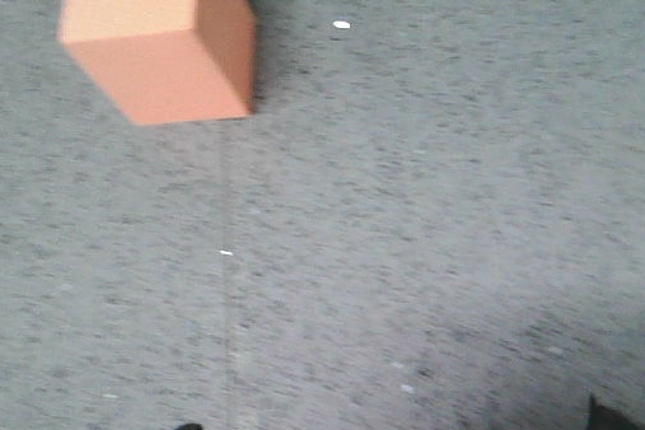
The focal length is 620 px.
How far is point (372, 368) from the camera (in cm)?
26.6
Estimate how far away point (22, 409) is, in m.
0.28
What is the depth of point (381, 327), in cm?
27.1
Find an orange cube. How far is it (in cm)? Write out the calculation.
Position in the image: (172, 60)
Edge pixels: (78, 62), (253, 62)
Size in pixels = 253 − 78 = 175 px
True size ≈ 8.1 cm
Distance from the camera = focal length × true size / size in pixels = 620 × 8.1 / 175 = 28.7 cm
